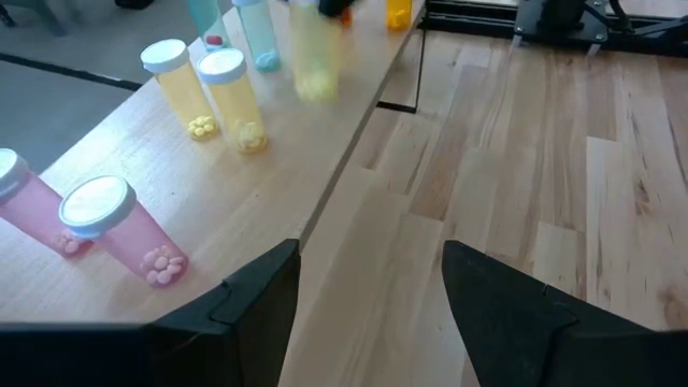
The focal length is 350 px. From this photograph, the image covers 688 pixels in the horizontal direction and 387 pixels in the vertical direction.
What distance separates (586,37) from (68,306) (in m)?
0.652

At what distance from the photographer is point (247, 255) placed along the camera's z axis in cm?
18.6

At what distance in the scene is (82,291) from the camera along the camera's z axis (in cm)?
18.0

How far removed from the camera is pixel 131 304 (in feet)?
0.569

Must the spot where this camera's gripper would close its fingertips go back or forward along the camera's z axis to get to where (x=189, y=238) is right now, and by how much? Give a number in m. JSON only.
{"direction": "forward", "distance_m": 0.086}

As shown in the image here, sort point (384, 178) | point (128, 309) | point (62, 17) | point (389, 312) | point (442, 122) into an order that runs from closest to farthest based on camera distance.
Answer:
point (128, 309) < point (389, 312) < point (384, 178) < point (442, 122) < point (62, 17)

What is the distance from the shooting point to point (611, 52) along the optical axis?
20.01 inches

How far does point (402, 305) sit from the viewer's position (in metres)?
0.311

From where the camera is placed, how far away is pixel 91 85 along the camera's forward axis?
6.841 feet

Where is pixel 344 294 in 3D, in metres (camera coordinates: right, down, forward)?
(-0.002, 0.090, 0.323)

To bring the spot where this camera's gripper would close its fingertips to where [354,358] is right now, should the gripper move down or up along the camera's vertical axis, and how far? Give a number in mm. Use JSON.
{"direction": "down", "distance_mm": 115}

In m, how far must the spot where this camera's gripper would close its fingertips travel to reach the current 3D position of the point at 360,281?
0.227

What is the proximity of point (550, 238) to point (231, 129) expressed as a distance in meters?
0.308

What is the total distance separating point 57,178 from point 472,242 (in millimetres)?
344

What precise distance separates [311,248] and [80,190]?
0.233 meters

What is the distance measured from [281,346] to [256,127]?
164 millimetres

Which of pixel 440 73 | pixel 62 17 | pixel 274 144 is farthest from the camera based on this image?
pixel 62 17

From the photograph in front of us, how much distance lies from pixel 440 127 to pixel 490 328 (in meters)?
0.394

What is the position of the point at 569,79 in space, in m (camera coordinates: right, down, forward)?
(0.310, -0.163, 0.480)

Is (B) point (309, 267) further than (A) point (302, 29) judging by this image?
Yes

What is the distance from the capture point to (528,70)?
1.640 feet

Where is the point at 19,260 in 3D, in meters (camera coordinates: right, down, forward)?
(-0.185, 0.036, 0.195)

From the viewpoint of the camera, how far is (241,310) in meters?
0.062

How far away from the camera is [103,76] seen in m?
2.137

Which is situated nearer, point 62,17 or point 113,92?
point 113,92

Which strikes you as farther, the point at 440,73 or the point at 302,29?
the point at 440,73

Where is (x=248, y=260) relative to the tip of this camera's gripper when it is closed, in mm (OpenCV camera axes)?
(-62, 15, 75)
